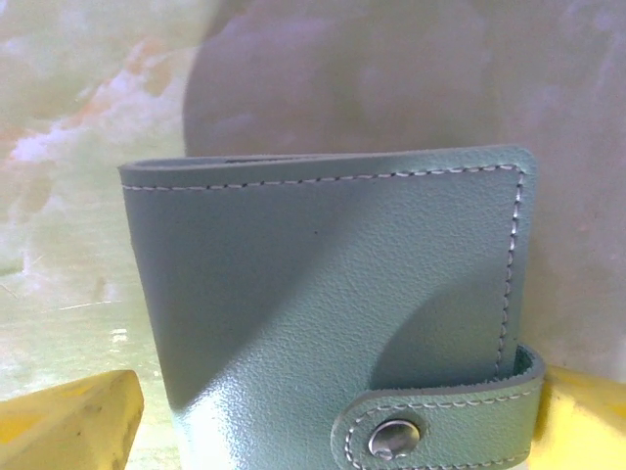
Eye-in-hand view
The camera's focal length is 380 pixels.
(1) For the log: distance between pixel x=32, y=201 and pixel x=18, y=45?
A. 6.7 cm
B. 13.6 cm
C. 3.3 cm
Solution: C
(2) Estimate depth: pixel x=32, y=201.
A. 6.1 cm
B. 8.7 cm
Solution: B
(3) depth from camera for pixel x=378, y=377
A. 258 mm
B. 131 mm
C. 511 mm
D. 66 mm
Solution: D
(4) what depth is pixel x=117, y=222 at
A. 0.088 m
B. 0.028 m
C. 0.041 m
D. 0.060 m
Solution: A
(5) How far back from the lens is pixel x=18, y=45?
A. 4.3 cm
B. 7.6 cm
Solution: B
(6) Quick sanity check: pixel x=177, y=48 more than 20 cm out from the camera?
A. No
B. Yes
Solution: A
